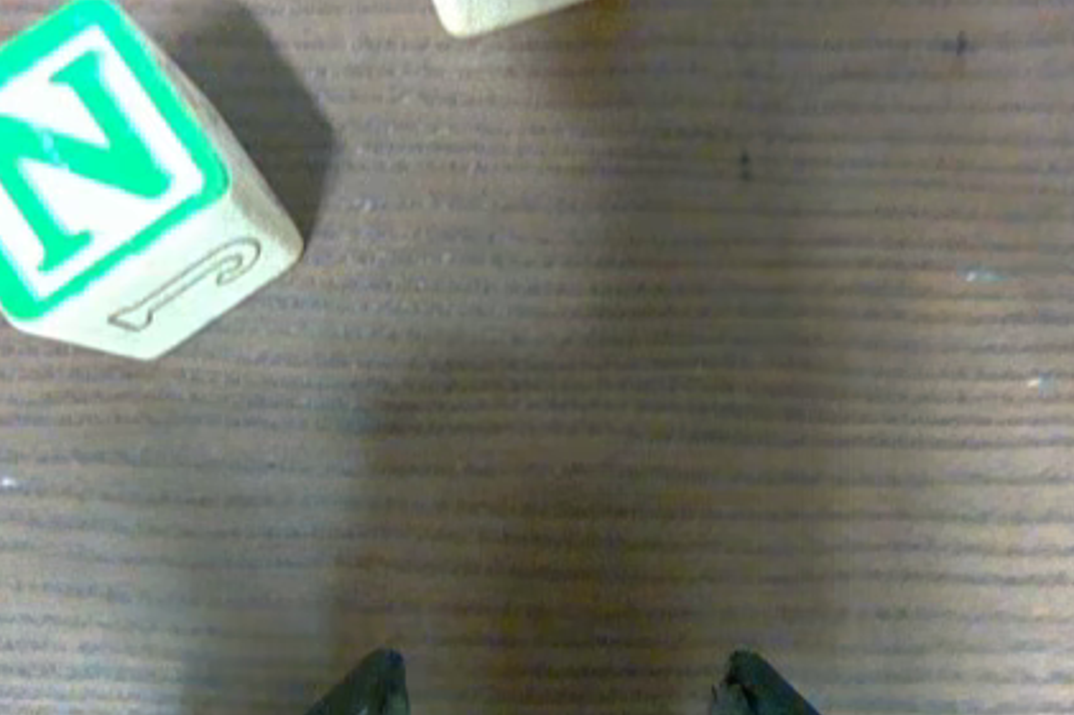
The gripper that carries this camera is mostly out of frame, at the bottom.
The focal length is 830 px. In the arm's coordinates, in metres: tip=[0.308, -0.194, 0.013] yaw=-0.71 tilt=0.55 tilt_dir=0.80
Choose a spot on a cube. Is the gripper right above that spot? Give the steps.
Cube: at (80, 167)
Spot straight below the gripper: (541, 659)
Gap right in the image ≈ -0.053 m
Gap up in the image ≈ 0.060 m
Image right, in the arm's axes = (cos(yaw), sin(yaw)) = (cos(-0.71), sin(-0.71)) = (0.758, -0.652)
Image up, in the arm's axes = (-sin(yaw), cos(yaw)) = (0.652, 0.758)
Move = gap right × image right + gap up × image up = -0.053 × (0.758, -0.652) + 0.060 × (0.652, 0.758) = (-0.001, 0.080) m
Goal = tip + move = (0.308, -0.194) + (-0.001, 0.080) = (0.307, -0.114) m
Length of the move = √((-0.001)² + 0.080²) = 0.080 m
Lined up (within 0.02 m)? 0.080 ≥ 0.02, so no
